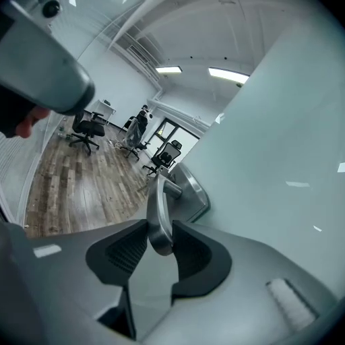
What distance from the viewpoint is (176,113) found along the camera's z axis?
306.2cm

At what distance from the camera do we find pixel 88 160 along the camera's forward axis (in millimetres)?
1300

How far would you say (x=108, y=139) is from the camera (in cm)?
236.2

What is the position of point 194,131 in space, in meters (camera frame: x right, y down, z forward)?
(0.702, -1.287, 3.039)

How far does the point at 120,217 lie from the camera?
1.055 meters

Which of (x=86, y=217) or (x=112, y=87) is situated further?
(x=112, y=87)

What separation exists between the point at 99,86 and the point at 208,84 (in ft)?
11.002

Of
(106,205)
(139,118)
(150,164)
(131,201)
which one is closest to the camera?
(106,205)

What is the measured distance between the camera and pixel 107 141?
2.205 m

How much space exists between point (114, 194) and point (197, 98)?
3567 millimetres

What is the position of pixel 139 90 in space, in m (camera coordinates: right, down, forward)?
(-1.128, -3.060, 2.986)

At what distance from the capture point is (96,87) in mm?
2078

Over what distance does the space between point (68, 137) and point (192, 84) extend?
12.294ft

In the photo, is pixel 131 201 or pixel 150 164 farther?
pixel 150 164

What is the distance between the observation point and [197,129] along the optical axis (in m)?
2.946

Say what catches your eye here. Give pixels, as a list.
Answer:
- metal lever (160, 212)

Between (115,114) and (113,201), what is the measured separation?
3303mm

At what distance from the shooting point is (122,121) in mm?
3293
